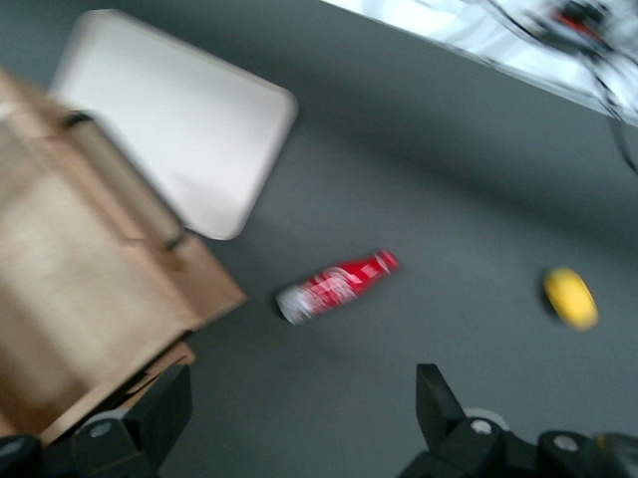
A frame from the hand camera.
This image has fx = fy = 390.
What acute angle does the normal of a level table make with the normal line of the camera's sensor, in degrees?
3
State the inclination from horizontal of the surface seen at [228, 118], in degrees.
1
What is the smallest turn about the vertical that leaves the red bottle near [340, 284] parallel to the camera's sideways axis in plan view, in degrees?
27
